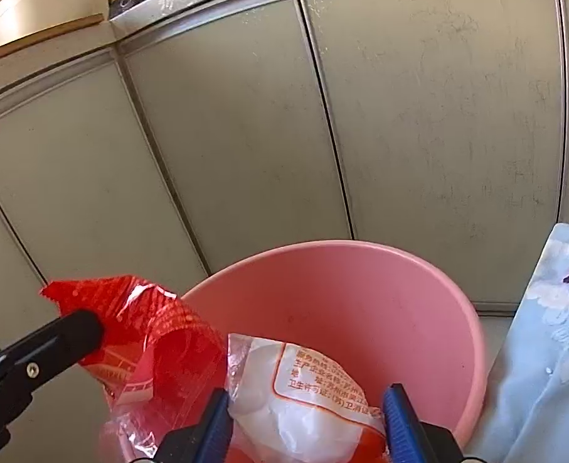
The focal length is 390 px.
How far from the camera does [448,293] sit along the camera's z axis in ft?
0.708

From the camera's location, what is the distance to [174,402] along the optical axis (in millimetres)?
138

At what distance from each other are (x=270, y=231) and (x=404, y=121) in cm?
36.2

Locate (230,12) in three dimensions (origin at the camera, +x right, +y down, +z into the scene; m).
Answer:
(-0.094, -0.374, 0.575)

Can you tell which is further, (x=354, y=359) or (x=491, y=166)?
(x=491, y=166)

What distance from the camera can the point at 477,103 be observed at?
0.527 meters

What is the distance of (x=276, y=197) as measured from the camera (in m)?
0.763

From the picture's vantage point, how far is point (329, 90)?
1.986ft

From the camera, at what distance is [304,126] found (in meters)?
0.657

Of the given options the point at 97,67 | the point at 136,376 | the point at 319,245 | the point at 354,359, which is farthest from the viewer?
the point at 97,67

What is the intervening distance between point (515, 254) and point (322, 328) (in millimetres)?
516

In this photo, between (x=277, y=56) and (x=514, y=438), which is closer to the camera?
(x=514, y=438)

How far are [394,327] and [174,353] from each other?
191mm

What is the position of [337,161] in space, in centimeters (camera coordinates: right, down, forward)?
(9.3, -12.5, 67.5)

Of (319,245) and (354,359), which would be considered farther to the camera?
(354,359)

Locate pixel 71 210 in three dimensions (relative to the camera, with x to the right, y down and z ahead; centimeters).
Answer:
(-36.3, -4.9, 59.0)

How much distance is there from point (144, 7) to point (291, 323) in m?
0.627

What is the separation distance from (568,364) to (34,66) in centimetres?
73.2

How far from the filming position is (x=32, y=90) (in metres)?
0.507

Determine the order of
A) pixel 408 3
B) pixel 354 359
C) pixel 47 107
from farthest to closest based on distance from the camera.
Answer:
pixel 47 107 → pixel 408 3 → pixel 354 359

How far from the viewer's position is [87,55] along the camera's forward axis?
60.3cm

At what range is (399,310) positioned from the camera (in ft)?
0.879

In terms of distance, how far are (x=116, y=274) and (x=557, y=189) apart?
806 mm
